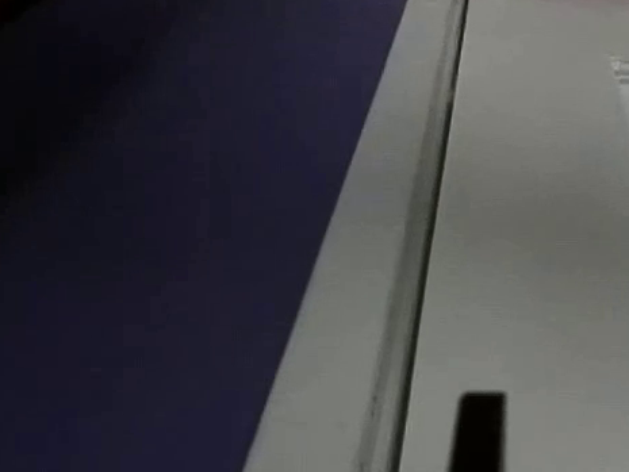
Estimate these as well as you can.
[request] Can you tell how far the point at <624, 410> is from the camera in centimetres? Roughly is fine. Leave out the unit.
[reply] 40
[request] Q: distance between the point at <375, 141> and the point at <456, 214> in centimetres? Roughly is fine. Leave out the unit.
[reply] 8
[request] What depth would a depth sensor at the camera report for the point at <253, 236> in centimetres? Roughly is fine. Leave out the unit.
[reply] 55
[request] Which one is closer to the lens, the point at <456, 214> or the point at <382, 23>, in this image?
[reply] point at <456, 214>
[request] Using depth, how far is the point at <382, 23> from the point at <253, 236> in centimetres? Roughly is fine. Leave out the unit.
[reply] 41
